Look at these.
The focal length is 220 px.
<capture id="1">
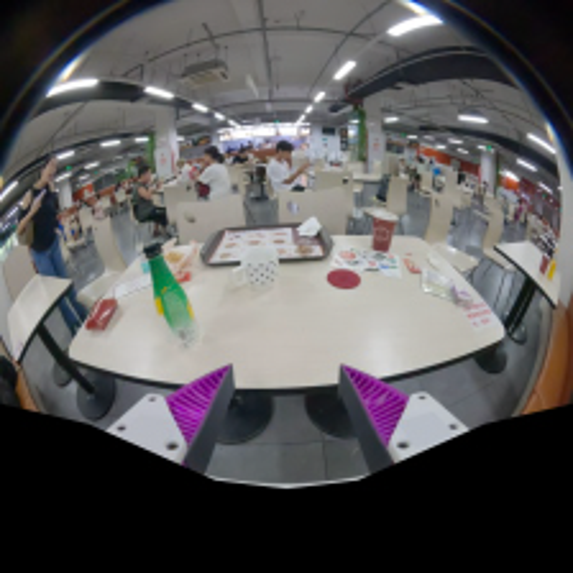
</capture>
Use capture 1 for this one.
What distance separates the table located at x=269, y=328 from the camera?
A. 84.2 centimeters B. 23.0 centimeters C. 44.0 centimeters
C
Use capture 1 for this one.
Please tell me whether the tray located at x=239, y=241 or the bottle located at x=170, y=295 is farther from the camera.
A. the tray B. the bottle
A
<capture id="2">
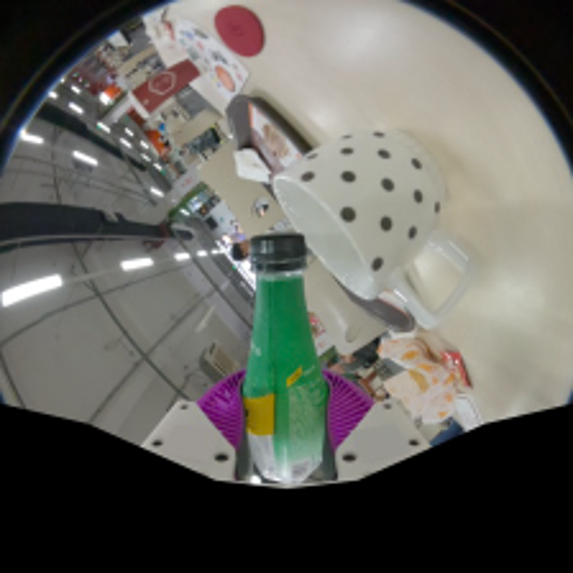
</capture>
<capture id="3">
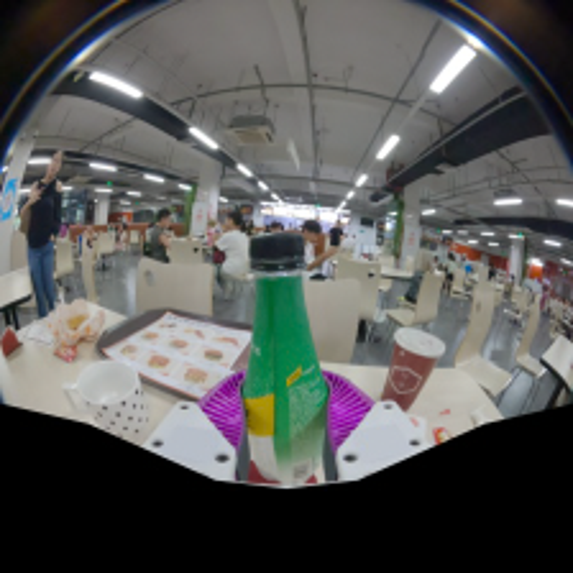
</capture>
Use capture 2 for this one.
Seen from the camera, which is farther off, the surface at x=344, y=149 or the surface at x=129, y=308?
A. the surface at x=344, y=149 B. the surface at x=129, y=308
B
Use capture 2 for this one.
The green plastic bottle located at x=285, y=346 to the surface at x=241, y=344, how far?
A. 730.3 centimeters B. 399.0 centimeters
A
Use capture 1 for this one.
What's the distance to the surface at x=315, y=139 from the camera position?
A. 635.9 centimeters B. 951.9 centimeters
A
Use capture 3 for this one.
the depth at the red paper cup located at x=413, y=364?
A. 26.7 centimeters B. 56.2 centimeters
A
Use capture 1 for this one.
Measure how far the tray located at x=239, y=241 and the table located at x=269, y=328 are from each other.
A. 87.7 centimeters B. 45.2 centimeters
B
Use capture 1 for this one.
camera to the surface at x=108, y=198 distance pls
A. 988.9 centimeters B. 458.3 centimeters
B
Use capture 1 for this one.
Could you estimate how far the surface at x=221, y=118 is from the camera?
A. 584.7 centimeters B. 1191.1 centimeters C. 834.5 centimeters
A
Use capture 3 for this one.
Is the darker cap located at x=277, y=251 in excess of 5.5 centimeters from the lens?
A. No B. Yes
B
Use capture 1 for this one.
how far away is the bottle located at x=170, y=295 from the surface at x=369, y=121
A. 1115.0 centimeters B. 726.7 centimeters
B
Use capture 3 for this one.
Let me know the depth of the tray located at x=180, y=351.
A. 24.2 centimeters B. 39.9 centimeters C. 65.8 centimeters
B
